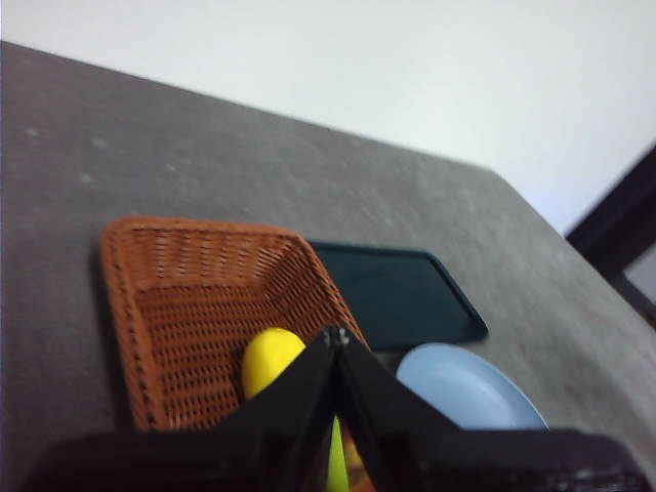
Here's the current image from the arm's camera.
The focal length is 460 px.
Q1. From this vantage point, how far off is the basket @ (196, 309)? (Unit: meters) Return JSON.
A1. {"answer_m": 0.409}

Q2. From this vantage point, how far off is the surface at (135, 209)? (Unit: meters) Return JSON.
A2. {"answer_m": 0.482}

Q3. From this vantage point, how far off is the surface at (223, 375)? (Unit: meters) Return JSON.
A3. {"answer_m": 0.373}

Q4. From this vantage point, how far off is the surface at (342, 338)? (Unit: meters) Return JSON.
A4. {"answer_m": 0.120}

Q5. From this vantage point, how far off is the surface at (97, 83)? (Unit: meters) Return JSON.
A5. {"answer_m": 0.624}

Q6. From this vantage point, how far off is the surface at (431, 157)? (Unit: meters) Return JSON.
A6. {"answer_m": 1.054}

